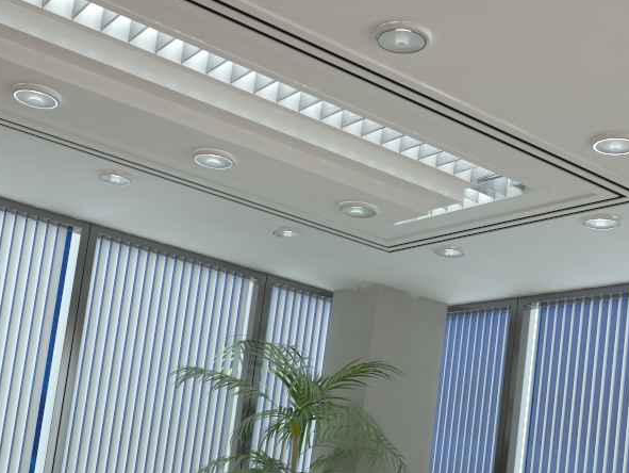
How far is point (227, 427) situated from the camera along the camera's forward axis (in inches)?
300

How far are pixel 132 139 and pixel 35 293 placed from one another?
102 inches

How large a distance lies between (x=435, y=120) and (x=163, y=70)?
4.18 feet

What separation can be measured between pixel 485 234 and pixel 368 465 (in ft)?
7.73

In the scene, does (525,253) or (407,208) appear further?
(525,253)

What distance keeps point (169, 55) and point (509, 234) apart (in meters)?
2.76

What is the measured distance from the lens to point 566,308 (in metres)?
7.48

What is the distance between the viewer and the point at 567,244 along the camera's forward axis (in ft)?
20.3

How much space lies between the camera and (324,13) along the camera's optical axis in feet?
12.3

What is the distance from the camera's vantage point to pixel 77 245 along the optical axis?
701cm

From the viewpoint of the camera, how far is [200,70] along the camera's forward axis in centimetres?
437

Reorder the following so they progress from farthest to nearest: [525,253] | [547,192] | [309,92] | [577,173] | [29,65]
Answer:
[525,253] → [547,192] → [577,173] → [309,92] → [29,65]

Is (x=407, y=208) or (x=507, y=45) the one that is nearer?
(x=507, y=45)

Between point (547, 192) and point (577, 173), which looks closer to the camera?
point (577, 173)

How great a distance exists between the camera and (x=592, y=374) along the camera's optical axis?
711 cm

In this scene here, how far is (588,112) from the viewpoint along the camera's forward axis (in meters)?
4.32

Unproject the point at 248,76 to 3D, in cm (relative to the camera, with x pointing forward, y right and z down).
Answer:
(452, -31, -73)

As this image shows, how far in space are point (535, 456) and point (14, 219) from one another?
436cm

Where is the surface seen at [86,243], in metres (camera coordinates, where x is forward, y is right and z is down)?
(7.02, -1.71, 0.05)

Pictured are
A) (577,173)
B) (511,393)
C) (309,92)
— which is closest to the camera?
(309,92)

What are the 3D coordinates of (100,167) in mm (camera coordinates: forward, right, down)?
(5804, -1309, -418)

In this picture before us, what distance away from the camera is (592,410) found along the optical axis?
6927 mm

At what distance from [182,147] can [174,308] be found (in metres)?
2.95
